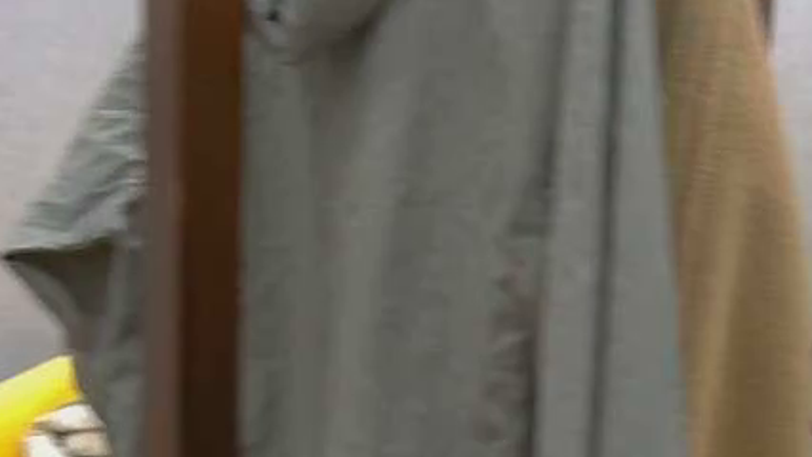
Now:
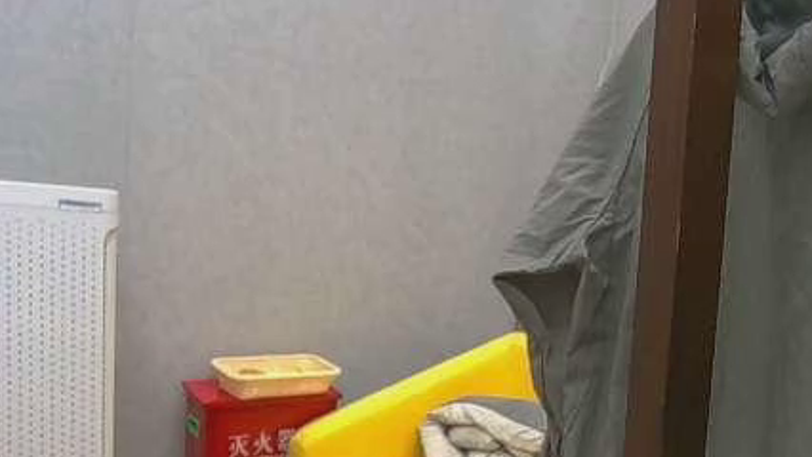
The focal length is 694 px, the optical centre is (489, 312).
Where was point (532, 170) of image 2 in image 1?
hidden
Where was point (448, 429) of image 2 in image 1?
[62, 436]
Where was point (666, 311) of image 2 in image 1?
[174, 293]
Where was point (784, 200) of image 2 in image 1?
[310, 161]
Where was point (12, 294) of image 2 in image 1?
out of view
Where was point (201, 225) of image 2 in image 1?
out of view
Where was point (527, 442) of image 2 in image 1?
hidden
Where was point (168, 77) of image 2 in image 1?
out of view
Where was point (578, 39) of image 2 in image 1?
out of view
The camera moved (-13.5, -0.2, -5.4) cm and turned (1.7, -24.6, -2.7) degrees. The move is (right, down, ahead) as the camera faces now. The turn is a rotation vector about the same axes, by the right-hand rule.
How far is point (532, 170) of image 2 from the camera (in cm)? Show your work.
Same point in image 1: hidden, so can't triangulate
Estimated depth ≈ 224.9 cm
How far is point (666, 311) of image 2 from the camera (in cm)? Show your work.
Same point in image 1: (174, 293)
Lens distortion: small
Corrected for the turn = (174, 293) rotated by (-1.7, 24.6, 2.7) degrees = (492, 308)
Disparity in x = 492 − 666 = -174 px
Pixels from centre = 492 − 489 = 3 px
Depth = (focal length × move right − pixels from centre × move ahead) / disparity = (694 × (-13.5) − 3 × (-5.4)) / (-174) = (-9369 − (-16.2)) / (-174) = -9352.8 / (-174) = 53.8 cm
